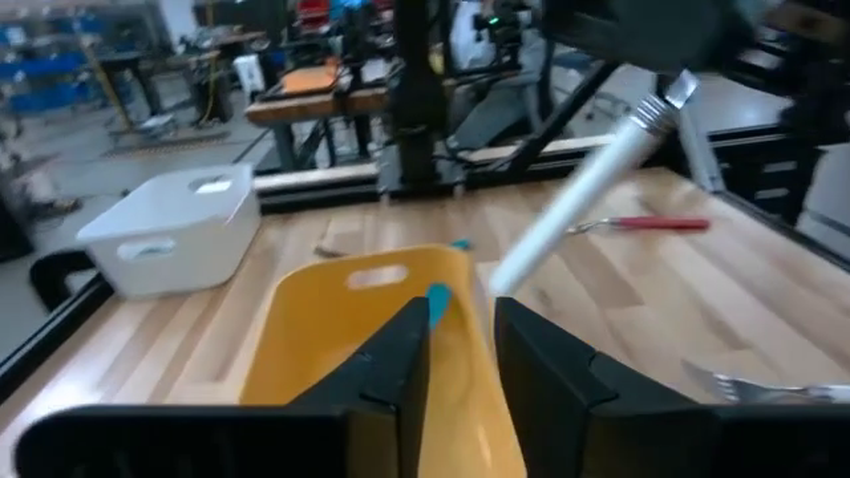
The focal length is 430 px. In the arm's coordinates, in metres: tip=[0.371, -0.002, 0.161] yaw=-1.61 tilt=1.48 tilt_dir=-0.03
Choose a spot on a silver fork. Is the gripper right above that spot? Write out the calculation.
Silver fork: at (733, 389)
Where the gripper would land: below the image
Gap right in the image: about 0.175 m
Gap up in the image: about 0.124 m
Image right, in the arm's axes = (cos(yaw), sin(yaw)) = (cos(-1.61), sin(-1.61)) = (-0.039, -0.999)
Image up, in the arm's axes = (-sin(yaw), cos(yaw)) = (0.999, -0.039)
Move = gap right * image right + gap up * image up = 0.175 * (-0.039, -0.999) + 0.124 * (0.999, -0.039) = (0.117, -0.180) m
Target = tip + move = (0.371, -0.002) + (0.117, -0.180) = (0.488, -0.182) m
Length of the move = sqrt(0.117^2 + (-0.180)^2) = 0.215 m
Lined up (within 0.02 m)? 0.215 >= 0.02, so no
